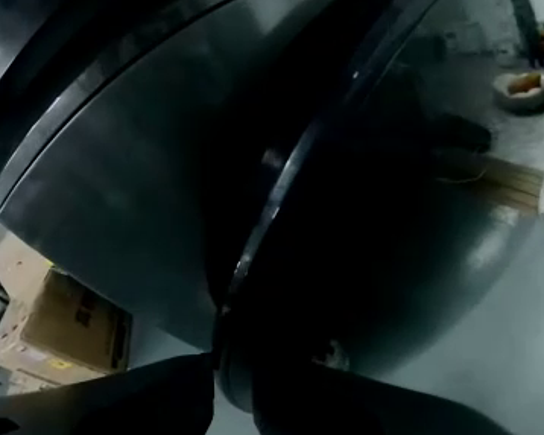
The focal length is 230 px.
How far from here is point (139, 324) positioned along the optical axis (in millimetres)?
929

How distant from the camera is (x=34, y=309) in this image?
515 millimetres

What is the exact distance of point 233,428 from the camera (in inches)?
20.33

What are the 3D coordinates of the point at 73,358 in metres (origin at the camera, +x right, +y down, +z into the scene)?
(-0.723, 0.513, 0.565)

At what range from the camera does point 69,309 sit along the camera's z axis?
661 millimetres

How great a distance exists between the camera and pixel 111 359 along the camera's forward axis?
72.2cm

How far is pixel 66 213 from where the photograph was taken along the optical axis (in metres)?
0.11

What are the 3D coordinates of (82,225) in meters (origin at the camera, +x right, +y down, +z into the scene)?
(-0.121, 0.003, 0.119)

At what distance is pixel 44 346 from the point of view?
0.48 meters

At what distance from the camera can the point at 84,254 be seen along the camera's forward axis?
0.424 feet

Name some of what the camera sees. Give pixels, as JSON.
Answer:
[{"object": "dark grey washing machine", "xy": [63, 47]}]
